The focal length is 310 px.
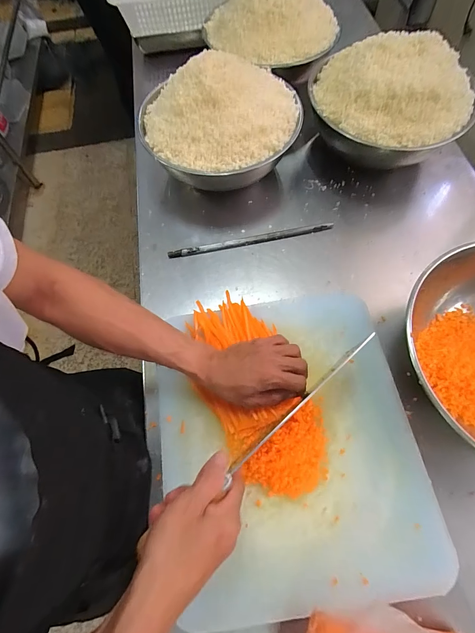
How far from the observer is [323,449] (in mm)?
434

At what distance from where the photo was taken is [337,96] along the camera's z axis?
55.2 cm

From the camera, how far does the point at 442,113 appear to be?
20.82 inches

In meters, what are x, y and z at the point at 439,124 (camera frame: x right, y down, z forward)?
(0.347, -0.333, 0.530)

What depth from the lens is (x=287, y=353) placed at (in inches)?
16.91

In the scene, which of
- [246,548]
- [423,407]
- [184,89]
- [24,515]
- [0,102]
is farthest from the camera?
[0,102]

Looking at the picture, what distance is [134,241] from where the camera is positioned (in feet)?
5.873

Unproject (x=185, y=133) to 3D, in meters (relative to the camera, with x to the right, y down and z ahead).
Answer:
(-0.092, -0.322, 0.529)

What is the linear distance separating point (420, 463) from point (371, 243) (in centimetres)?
37.1

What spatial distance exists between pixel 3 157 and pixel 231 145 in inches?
78.07

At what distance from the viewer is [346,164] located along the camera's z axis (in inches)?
25.66

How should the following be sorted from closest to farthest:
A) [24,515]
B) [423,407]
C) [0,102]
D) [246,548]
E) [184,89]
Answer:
[24,515] < [246,548] < [423,407] < [184,89] < [0,102]

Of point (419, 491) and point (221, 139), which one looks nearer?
point (419, 491)

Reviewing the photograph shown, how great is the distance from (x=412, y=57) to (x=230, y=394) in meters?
0.643

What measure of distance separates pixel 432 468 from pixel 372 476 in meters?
0.100

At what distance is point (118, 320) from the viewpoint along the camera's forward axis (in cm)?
38.4

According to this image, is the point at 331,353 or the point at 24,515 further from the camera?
the point at 331,353

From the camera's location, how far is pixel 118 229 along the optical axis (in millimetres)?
1831

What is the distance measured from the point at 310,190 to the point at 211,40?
432mm

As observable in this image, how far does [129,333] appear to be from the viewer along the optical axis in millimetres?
390

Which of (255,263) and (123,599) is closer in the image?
(123,599)

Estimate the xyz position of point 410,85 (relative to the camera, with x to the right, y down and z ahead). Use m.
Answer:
(0.292, -0.393, 0.517)

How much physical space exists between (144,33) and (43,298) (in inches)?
36.46
